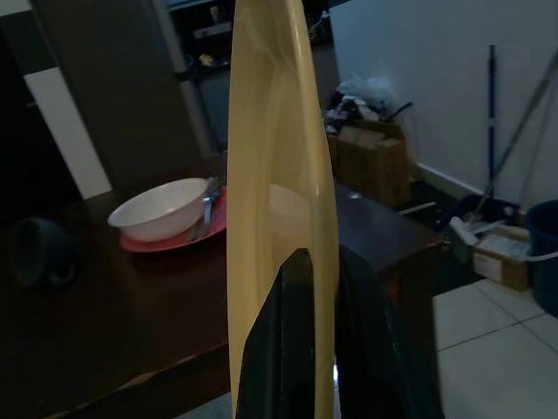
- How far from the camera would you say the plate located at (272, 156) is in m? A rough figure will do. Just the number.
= 0.18
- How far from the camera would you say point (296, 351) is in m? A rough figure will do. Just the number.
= 0.07
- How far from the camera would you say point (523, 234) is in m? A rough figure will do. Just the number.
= 1.27
